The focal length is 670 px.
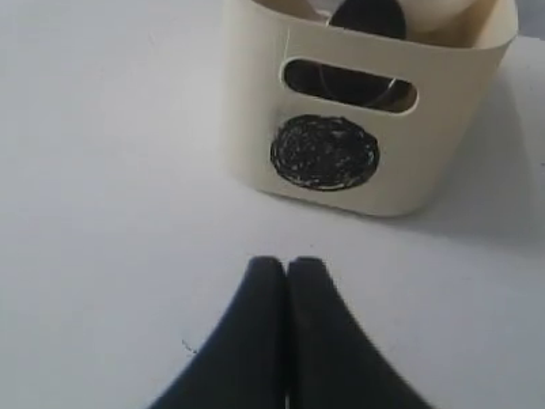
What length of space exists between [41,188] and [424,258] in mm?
249

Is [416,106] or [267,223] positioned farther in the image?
[267,223]

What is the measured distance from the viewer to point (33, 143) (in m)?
0.46

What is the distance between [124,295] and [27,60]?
0.25 meters

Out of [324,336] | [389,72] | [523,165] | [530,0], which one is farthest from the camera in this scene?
[530,0]

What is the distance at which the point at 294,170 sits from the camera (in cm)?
42.4

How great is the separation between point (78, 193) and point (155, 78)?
14.7 centimetres

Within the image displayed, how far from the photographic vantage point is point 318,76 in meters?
0.40

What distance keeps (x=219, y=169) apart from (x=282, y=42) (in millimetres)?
133

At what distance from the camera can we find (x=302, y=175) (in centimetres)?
42.7

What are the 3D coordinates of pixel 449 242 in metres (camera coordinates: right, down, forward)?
(0.117, 0.025, 0.448)

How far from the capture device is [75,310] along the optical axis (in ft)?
1.21

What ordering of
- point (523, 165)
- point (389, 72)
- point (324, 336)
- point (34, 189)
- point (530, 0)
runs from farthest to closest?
point (530, 0), point (523, 165), point (34, 189), point (389, 72), point (324, 336)

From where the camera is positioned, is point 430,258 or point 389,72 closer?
point 389,72

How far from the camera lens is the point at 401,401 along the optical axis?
3.04 inches

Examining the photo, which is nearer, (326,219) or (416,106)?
(416,106)

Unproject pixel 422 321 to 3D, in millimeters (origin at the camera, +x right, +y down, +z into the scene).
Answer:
(86, 67, 398)

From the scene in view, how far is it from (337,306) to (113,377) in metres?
0.27

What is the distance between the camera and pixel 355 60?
357mm

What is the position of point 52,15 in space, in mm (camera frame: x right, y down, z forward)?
(-199, -170, 591)

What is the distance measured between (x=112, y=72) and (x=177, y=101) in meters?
0.06

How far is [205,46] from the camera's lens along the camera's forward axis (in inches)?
23.15

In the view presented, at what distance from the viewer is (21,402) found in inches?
12.89
